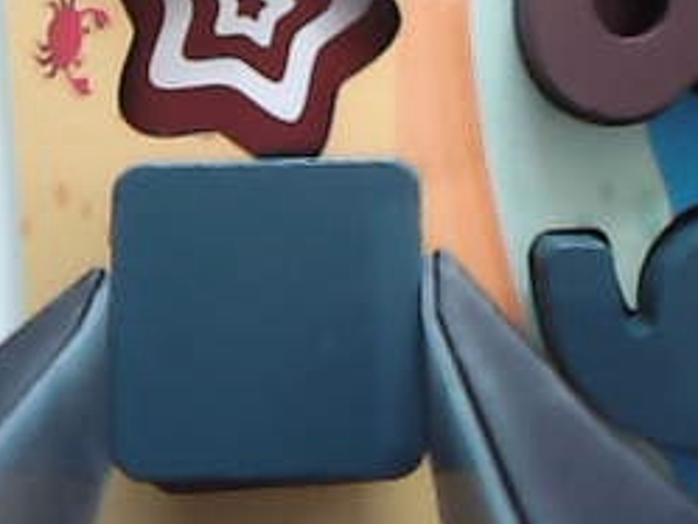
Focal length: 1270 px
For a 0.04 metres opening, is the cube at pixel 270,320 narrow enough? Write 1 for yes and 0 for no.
1
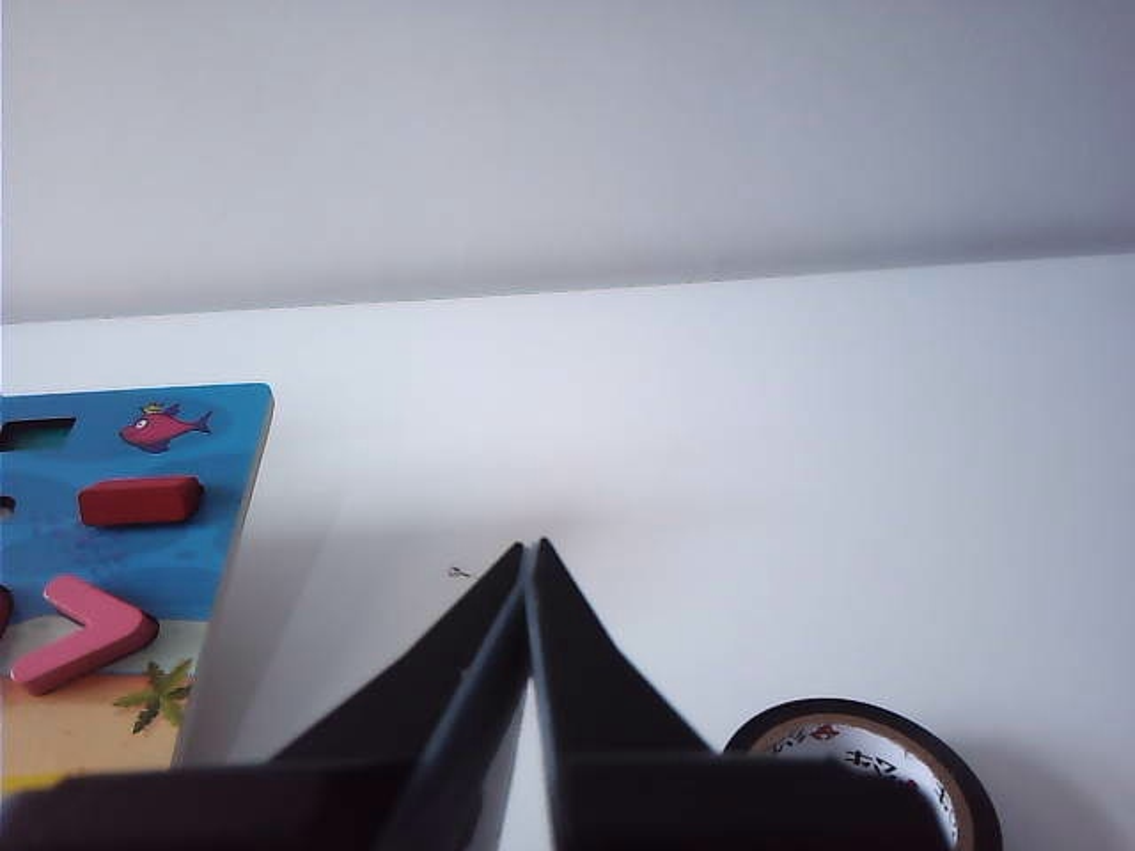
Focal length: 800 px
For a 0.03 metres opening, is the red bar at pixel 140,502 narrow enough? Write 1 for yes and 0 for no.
1
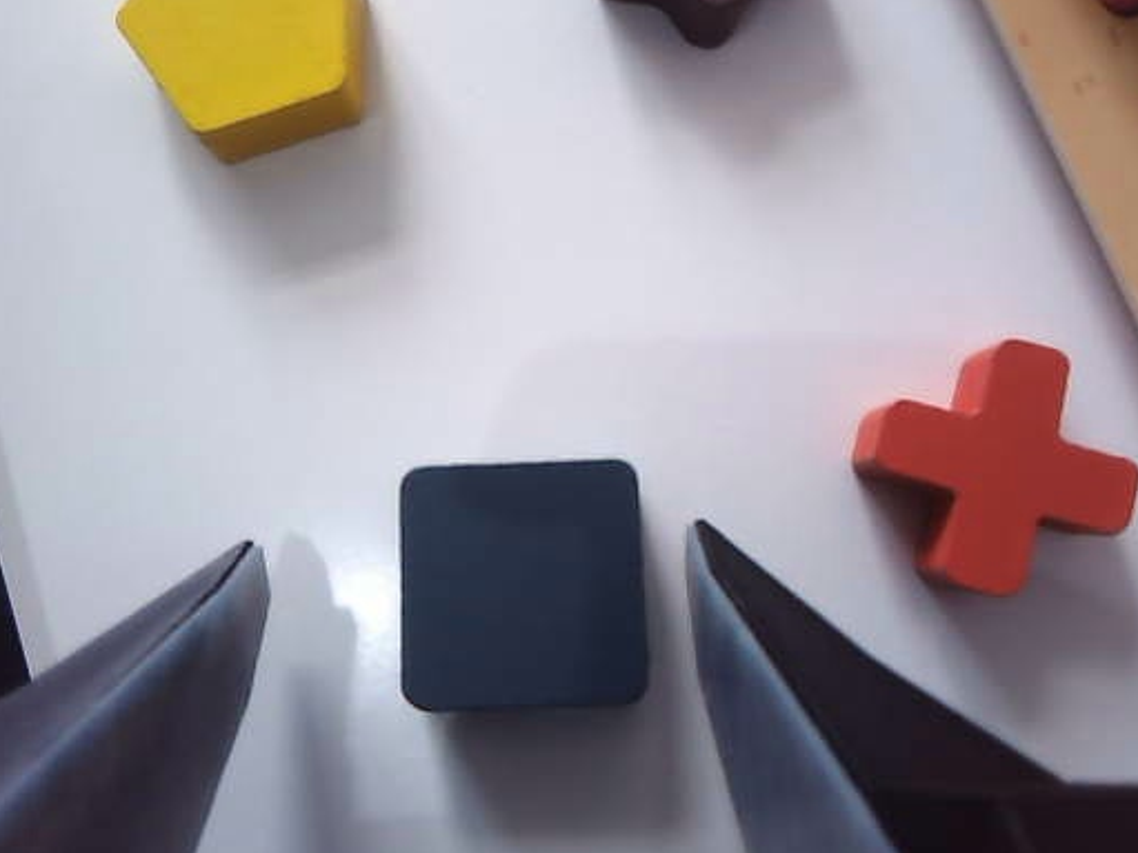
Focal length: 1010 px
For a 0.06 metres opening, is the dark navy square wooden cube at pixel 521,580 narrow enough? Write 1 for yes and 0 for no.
1
